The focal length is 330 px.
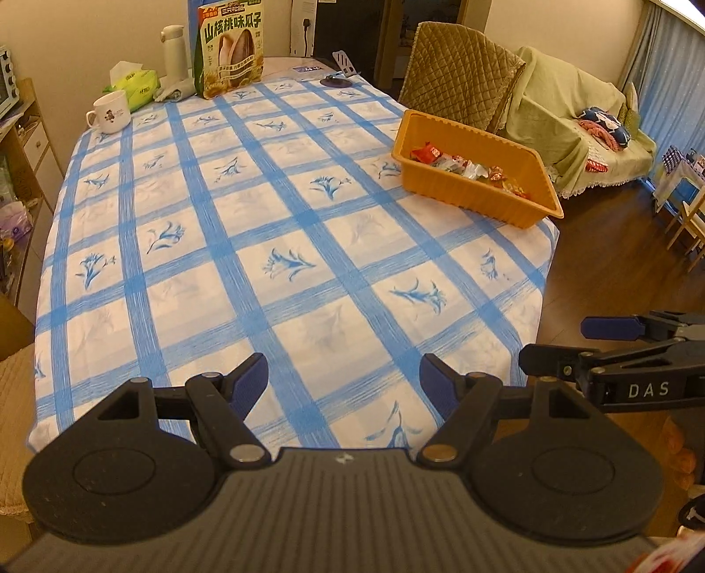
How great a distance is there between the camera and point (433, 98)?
3.429 feet

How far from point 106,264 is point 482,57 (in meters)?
1.14

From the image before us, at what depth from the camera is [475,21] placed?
5.167 feet

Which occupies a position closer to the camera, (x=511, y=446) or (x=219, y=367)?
(x=511, y=446)

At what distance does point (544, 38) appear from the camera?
166.0 centimetres

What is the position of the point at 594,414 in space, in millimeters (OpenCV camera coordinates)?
(66, 36, 63)

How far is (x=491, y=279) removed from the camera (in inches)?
15.56

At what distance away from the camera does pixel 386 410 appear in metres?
0.28

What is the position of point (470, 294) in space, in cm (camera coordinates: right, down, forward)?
(15.3, 1.9, 37.7)

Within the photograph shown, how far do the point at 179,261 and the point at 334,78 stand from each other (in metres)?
0.72

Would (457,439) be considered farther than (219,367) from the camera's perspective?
No

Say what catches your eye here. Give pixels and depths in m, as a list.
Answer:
- white flask [176, 53]: 0.685 m
- green tissue pack [134, 86]: 0.603 m
- padded chair [458, 71]: 0.918 m
- orange plastic bin [466, 194]: 0.449 m
- white mug [110, 112]: 0.522 m
- blue-checked tablecloth [264, 211]: 0.429 m

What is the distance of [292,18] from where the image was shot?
1131mm

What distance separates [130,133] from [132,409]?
729mm

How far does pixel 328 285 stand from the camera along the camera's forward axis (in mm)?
364

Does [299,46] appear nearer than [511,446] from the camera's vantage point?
No

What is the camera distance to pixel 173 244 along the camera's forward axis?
1.241 feet

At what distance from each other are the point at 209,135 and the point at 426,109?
0.86m
